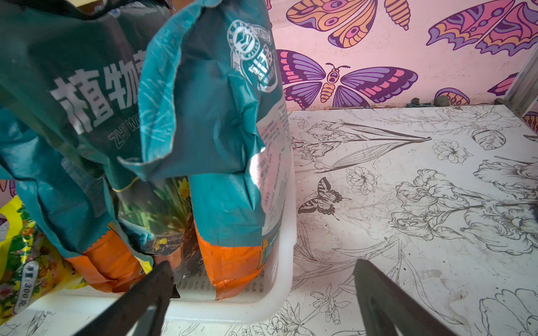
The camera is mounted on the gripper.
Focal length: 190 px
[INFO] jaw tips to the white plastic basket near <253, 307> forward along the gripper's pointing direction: 28mm
